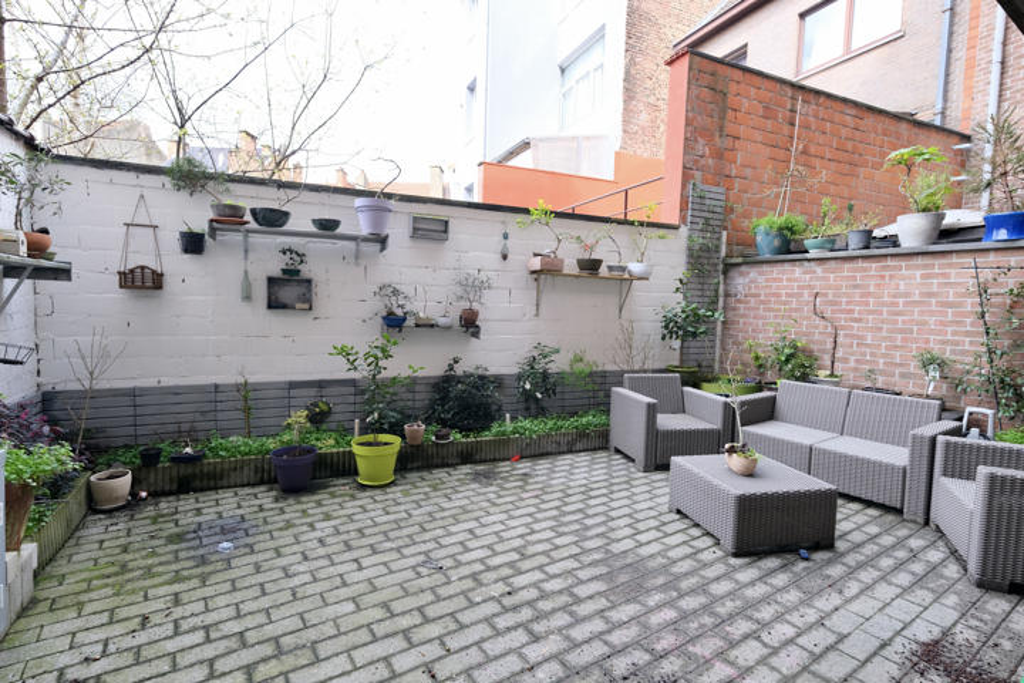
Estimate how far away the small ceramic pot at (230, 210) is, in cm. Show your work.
Endpoints: (210, 207), (246, 209)
Real span ≈ 26.6 cm
Apparent span = √((246 − 210)² + (209 − 207)²) = 36 px
Focal length ≈ 480 px
Distance = focal length × real span / apparent span = 480 × 26.6 / 36 = 354.7 cm
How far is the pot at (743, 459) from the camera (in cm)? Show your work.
Endpoints: (741, 443), (741, 476)
Real span ≈ 20.6 cm
Apparent span = 476 − 443 = 33 px
Distance = focal length × real span / apparent span = 480 × 20.6 / 33 = 299.6 cm
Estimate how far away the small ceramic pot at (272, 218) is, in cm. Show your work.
Endpoints: (250, 215), (290, 217)
Real span ≈ 30.0 cm
Apparent span = √((290 − 250)² + (217 − 215)²) = 40 px
Distance = focal length × real span / apparent span = 480 × 30.0 / 40 = 360.0 cm
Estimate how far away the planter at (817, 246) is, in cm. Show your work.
Endpoints: (804, 246), (835, 244)
Real span ≈ 31.3 cm
Apparent span = √((835 − 804)² + (246 − 244)²) = 31 px
Distance = focal length × real span / apparent span = 480 × 31.3 / 31 = 484.6 cm
